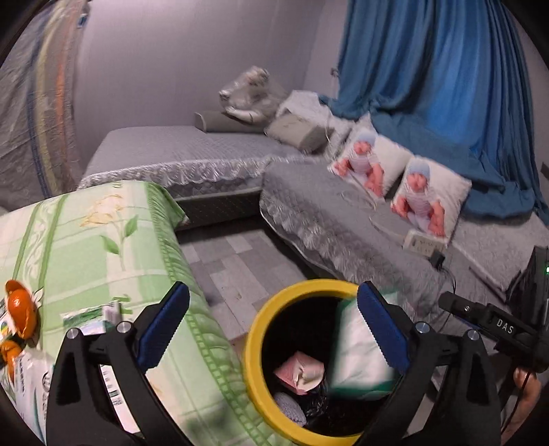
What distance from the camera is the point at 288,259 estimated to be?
46.08 inches

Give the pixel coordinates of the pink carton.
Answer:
(299,372)

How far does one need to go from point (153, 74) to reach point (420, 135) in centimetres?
201.9

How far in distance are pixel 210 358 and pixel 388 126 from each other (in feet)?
4.847

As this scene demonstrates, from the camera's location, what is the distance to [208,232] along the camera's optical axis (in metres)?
1.212

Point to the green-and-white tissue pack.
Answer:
(357, 357)

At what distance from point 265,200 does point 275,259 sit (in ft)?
1.068

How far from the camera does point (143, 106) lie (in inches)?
50.51

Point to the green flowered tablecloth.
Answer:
(89,247)

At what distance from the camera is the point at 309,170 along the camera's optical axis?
114.3 cm

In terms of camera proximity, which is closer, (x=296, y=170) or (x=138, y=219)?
(x=138, y=219)

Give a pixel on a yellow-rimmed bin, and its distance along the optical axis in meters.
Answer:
[256, 347], 0.221 meters

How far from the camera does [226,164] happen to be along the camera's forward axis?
39.39 inches

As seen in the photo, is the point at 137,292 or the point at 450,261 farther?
the point at 450,261

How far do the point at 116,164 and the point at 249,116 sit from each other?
120.3 cm

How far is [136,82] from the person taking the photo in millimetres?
1118

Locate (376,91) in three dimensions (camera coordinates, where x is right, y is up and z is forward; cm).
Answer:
(81.4, 105.2, 129.4)

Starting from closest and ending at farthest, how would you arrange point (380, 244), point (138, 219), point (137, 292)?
1. point (137, 292)
2. point (138, 219)
3. point (380, 244)

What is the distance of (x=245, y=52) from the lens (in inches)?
58.10

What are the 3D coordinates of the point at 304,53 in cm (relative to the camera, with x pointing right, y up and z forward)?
(33.2, 189.6, 177.6)

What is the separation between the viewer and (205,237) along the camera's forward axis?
1.172 metres
